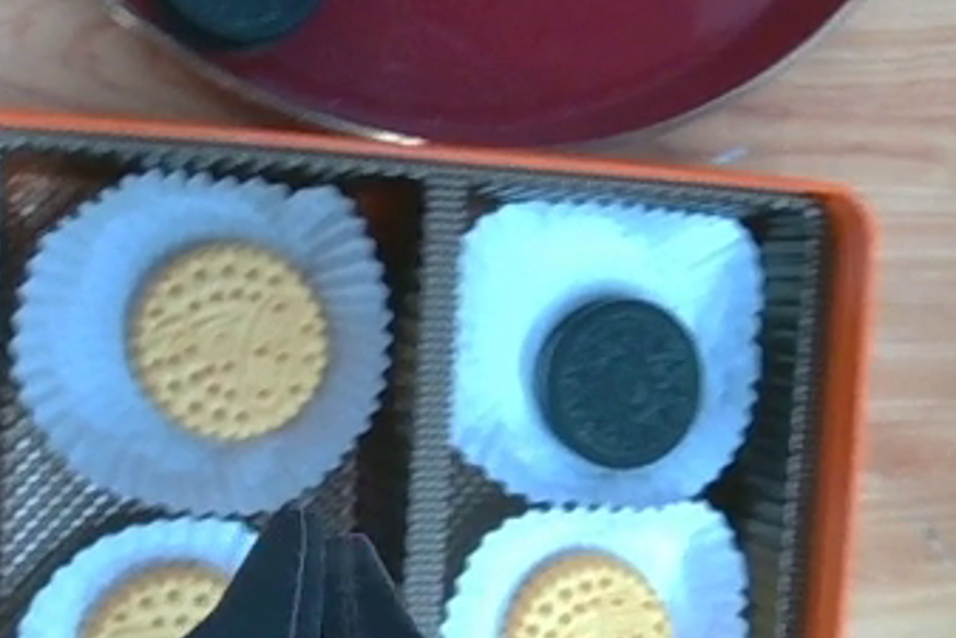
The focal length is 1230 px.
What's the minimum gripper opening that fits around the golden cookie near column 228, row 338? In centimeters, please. 4.6cm.
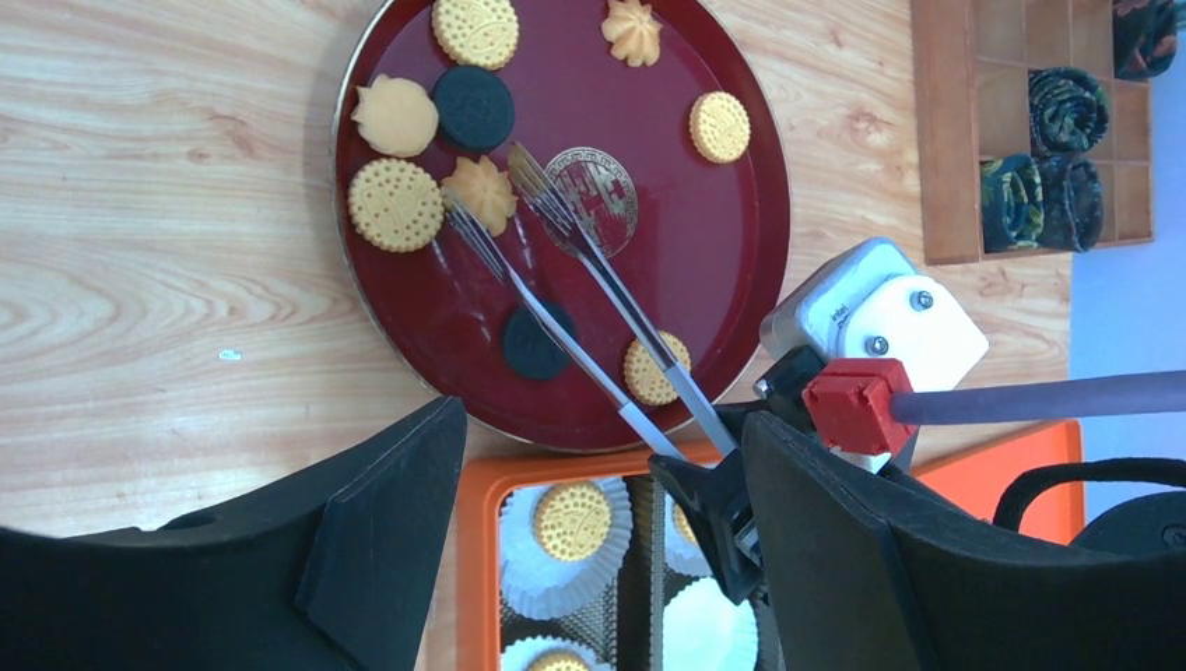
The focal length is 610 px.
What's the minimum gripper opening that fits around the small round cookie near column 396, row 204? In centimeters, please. 4.6cm.
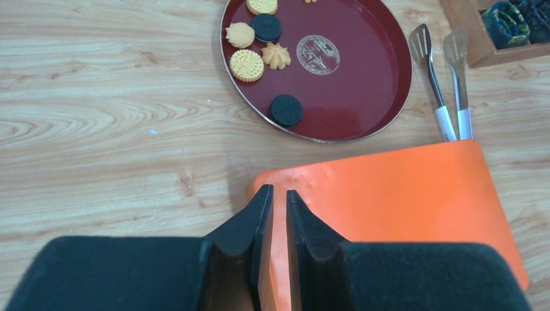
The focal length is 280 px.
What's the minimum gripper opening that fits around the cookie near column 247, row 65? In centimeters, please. 4.8cm.
